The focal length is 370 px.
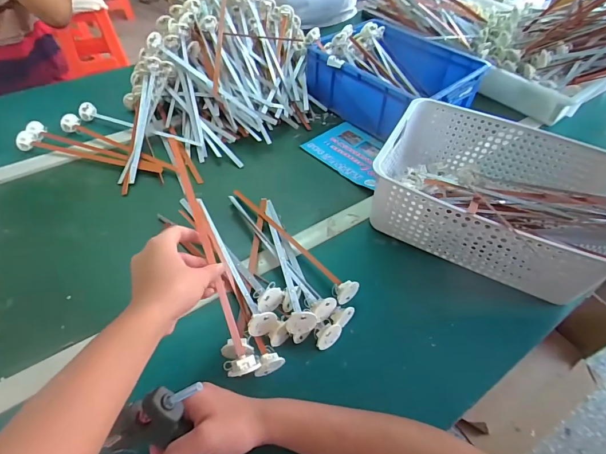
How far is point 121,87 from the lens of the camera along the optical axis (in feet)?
3.334

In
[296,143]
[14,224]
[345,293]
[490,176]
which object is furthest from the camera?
[296,143]

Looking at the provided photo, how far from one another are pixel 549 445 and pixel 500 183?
1.018m

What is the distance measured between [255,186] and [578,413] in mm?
1409

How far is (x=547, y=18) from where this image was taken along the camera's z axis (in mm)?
959

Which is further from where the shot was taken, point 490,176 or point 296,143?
point 296,143

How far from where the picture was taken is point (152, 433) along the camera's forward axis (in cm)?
34.6

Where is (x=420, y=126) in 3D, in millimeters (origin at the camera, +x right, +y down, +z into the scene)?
(224, -192, 705)

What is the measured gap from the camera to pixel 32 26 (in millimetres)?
972

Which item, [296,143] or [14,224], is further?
[296,143]

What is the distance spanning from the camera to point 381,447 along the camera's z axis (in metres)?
0.363

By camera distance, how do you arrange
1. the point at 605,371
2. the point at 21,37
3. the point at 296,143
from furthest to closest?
the point at 605,371
the point at 21,37
the point at 296,143

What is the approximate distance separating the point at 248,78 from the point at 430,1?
630 millimetres

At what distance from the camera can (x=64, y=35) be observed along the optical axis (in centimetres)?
211.4

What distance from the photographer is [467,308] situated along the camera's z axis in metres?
0.545

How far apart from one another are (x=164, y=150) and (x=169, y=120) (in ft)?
0.311

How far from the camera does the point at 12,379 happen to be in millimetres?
444

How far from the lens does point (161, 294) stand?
33.6cm

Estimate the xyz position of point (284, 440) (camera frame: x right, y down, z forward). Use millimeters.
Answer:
(-18, 212, 362)

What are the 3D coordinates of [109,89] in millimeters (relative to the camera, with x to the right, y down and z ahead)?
(-536, -379, 999)

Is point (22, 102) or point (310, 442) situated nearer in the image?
point (310, 442)

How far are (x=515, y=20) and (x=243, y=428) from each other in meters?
1.175

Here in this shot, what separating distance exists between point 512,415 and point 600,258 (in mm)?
931
